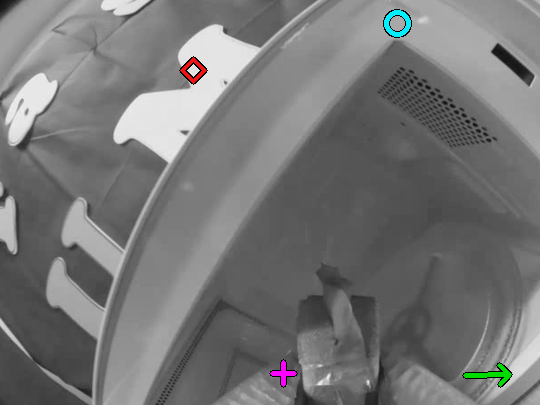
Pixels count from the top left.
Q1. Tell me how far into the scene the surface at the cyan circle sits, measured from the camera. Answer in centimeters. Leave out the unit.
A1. 7.9

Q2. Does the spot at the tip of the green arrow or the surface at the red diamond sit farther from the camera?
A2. surface at the red diamond

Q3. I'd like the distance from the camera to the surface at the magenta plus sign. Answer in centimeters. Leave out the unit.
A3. 9.9

